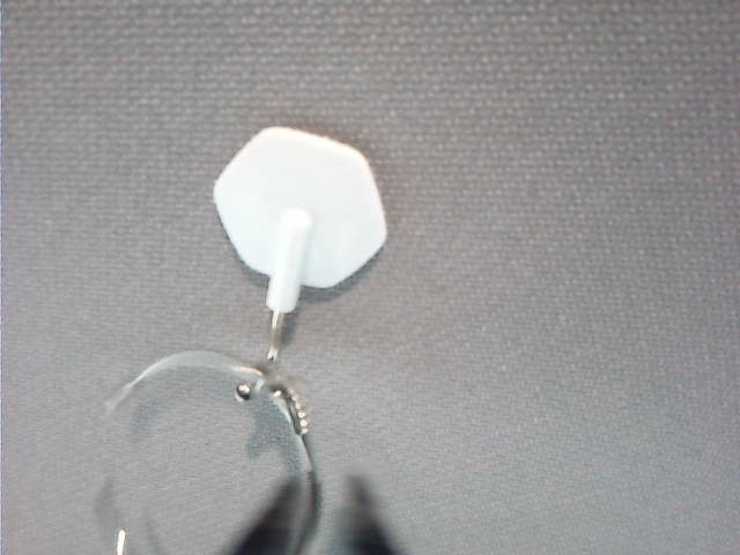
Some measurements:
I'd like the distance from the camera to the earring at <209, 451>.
132 mm
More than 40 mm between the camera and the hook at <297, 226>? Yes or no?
yes
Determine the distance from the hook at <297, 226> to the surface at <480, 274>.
35 mm
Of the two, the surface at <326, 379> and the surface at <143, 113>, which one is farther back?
the surface at <326, 379>
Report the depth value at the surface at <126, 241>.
103 mm
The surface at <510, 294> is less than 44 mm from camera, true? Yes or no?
no
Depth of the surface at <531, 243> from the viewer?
94 mm
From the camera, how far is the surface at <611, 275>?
95 mm
